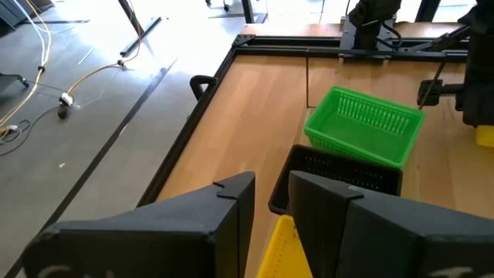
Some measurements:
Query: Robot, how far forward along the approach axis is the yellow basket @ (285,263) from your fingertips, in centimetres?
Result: 17.0 cm.
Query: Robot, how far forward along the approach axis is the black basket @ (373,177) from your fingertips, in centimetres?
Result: 22.9 cm.
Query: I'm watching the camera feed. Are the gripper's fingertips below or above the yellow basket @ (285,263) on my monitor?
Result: The gripper's fingertips appear above the yellow basket @ (285,263) in the frame.
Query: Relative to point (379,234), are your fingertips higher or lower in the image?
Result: In the image, the fingertips appear higher than point (379,234).
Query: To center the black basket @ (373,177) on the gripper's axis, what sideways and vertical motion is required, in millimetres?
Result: The in-plane displacement from the gripper axis to the black basket @ (373,177) amounts to 171 mm to the right and 119 mm down.
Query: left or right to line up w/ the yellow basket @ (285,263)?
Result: Right for the yellow basket @ (285,263).
